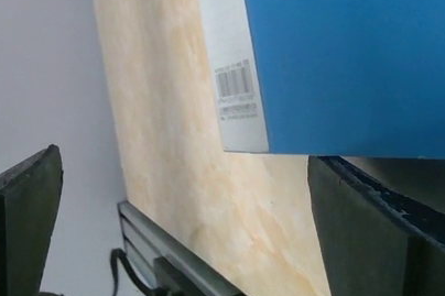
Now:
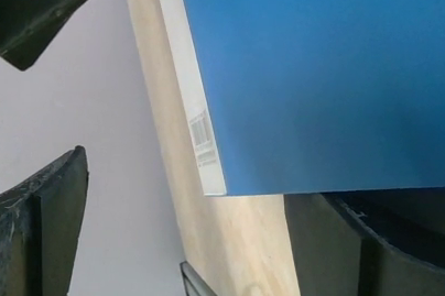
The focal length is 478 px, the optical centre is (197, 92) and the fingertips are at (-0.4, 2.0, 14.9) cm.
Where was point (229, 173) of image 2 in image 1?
[274, 129]
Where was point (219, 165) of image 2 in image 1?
[262, 121]
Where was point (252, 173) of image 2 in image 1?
[302, 131]
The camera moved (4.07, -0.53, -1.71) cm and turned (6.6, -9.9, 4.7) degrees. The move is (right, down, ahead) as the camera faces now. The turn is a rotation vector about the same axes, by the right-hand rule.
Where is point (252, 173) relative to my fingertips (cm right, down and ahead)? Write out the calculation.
Same point in image 1: (302, 131)
Lens distortion: small
Without the rotation = (302, 131) rotated by (-6.6, 9.9, -4.7) degrees = (401, 178)
Parallax in x = 401 − 252 = 149 px
Pixels from centre = 401 − 197 = 204 px
Depth = (focal length × move right − pixels from centre × move ahead) ÷ parallax = (478 × 4.07 − 204 × (-1.71)) ÷ 149 = (1945.46 − (-348.84)) ÷ 149 = 2294.3 ÷ 149 = 15.4 cm
Right of the camera = (x − centre x) × depth ÷ focal length = (252 − 197) × 15.4 ÷ 478 = 1.8 cm
Down from the camera = (y − centre y) × depth ÷ focal length = (173 − 92) × 15.4 ÷ 478 = 2.6 cm
From the fingertips = (right, down, depth) − fingertips = (1.8, 2.6, 15.4) − (-0.4, 2.0, 14.9) = (2.2, 0.6, 0.5) cm
Would closing now pinch that exact spot? maybe
